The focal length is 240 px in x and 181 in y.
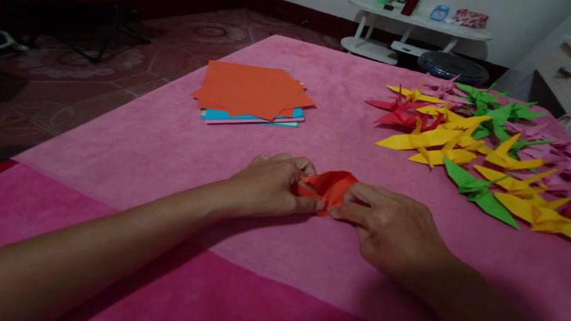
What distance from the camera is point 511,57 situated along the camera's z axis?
1323 millimetres

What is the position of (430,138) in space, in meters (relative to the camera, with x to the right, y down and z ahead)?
(0.233, -0.044, 0.360)

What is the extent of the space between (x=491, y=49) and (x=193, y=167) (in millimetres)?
2215

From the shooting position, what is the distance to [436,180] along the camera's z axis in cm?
34.7

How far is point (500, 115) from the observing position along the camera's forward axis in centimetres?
40.5

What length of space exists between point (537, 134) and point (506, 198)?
0.243 meters

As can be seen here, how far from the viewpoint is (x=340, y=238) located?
11.18 inches

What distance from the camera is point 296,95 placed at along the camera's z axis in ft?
1.404

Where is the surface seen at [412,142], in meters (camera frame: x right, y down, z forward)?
(0.207, -0.037, 0.371)

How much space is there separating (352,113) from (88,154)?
0.379m

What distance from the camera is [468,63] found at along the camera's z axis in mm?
943

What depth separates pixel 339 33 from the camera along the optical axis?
6.762 feet

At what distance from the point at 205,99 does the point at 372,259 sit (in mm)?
365

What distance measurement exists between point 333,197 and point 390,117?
0.217 metres

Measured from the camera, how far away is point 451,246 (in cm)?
28.9

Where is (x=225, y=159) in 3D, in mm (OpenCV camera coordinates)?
(-76, -5, 338)

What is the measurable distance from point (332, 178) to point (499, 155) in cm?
30.5

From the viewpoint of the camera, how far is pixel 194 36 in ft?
5.690
